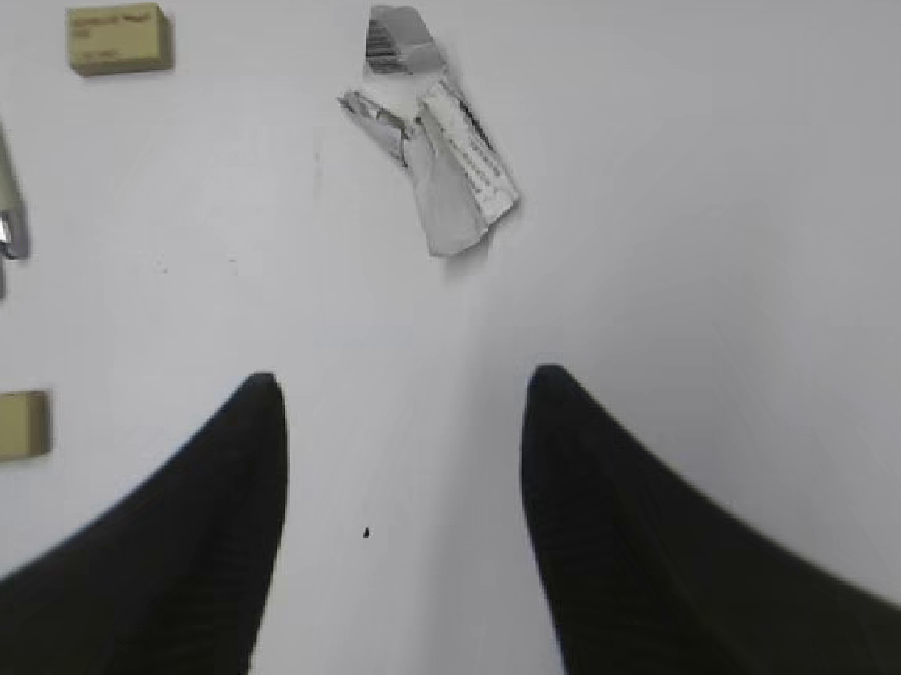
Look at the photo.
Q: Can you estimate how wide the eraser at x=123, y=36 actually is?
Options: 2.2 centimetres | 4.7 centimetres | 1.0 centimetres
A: 2.2 centimetres
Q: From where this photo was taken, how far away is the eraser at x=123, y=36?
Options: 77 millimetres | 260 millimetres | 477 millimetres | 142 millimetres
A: 260 millimetres
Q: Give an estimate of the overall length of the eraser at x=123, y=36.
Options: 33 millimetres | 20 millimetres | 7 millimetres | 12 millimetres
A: 33 millimetres
